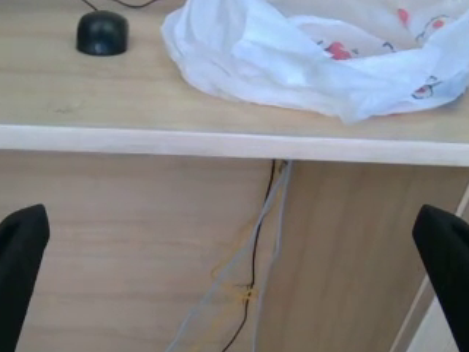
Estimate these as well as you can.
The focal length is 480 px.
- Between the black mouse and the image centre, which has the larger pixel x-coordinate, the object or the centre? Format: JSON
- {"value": "the centre"}
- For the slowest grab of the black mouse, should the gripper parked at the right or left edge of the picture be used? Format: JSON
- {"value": "right"}
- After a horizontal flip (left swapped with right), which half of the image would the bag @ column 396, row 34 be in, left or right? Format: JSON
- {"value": "left"}
